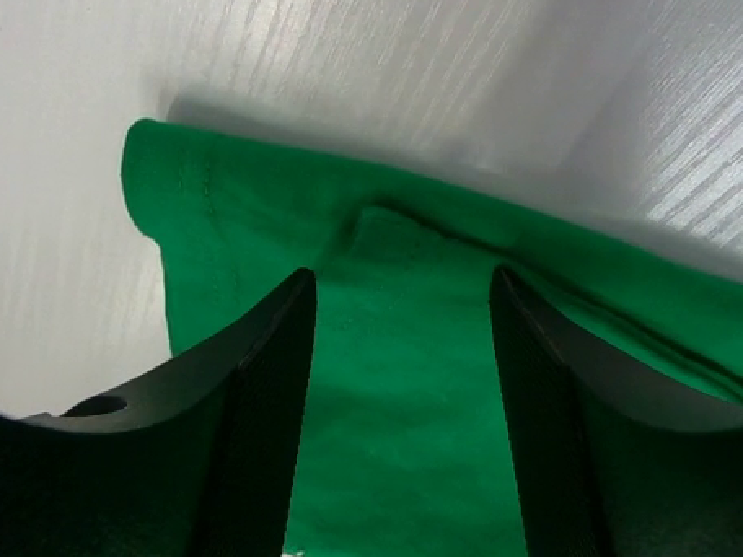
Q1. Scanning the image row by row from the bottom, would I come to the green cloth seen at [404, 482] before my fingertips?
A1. Yes

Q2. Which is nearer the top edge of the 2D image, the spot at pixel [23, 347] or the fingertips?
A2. The fingertips

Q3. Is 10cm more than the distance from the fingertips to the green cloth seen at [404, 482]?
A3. Yes

